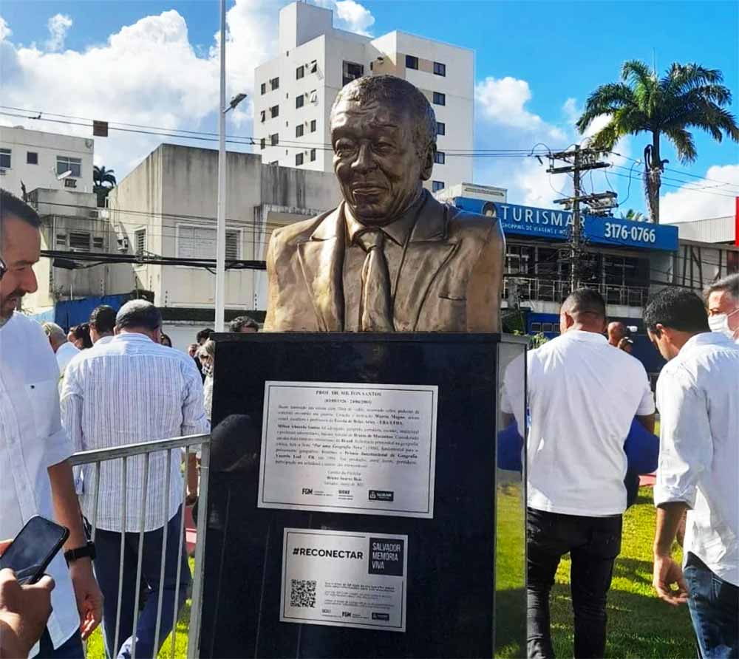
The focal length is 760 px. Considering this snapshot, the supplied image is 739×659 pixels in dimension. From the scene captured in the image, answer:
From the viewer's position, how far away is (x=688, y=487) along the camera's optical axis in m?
2.84

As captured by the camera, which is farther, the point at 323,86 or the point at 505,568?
the point at 323,86

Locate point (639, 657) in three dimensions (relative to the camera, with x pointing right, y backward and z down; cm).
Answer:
(141, -399, 171)

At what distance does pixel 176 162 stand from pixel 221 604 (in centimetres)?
1831

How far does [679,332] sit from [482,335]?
134 cm

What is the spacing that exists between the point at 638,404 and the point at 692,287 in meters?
27.4

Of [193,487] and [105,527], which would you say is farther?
[193,487]

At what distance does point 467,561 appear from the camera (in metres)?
2.33

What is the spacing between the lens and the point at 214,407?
8.46 ft

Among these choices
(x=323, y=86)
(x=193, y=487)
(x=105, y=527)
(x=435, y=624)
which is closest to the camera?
(x=435, y=624)

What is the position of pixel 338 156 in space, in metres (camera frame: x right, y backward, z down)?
(-0.10, -2.58, -0.58)

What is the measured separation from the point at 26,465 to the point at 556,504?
232 cm

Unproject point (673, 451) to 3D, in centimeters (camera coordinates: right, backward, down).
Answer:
(113, -285, 45)

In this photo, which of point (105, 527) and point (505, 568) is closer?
point (505, 568)

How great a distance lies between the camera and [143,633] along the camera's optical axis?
11.4 ft

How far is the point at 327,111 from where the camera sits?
41.1 meters

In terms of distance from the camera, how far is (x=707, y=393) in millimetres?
2877

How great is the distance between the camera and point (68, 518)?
8.20 feet

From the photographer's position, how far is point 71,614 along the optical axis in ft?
7.38

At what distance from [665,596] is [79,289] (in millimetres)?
22071

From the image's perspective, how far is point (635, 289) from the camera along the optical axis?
28312mm

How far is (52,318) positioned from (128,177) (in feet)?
16.5

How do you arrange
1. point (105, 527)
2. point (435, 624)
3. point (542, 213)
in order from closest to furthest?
point (435, 624) → point (105, 527) → point (542, 213)
